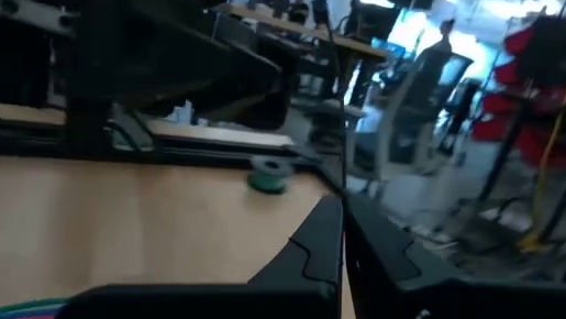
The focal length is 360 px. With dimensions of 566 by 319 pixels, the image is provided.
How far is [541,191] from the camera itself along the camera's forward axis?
96.60 inches

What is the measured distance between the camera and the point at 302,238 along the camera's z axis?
0.076 metres

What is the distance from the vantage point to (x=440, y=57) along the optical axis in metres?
1.822

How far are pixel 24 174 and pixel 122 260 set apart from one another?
0.182 metres

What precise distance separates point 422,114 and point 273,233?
166.5 centimetres

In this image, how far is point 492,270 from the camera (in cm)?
206.9

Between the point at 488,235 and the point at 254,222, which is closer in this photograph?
the point at 254,222

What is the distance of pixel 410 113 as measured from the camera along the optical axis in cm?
184.0

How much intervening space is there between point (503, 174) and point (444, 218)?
2.198 ft

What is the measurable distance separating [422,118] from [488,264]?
1.016 metres

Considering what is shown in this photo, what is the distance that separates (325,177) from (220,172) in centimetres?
18.5

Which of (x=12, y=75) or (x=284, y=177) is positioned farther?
(x=284, y=177)

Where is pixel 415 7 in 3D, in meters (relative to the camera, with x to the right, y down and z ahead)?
(1.296, -1.483, 3.372)

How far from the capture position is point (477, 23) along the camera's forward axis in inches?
132.32

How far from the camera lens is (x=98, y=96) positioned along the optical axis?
17.7 cm

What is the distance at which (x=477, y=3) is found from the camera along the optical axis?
331.0cm

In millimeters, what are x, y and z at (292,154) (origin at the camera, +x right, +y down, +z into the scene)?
(20, -9, 673)

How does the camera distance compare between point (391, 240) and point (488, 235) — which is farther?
point (488, 235)

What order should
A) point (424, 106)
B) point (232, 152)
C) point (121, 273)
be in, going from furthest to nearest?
point (424, 106)
point (232, 152)
point (121, 273)

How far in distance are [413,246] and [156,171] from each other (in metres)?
0.489

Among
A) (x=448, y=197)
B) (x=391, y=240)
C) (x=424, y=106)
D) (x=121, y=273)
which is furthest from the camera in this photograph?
(x=448, y=197)

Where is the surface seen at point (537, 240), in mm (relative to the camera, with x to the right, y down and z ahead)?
(1715, 545, 2307)

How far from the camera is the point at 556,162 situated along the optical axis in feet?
7.895
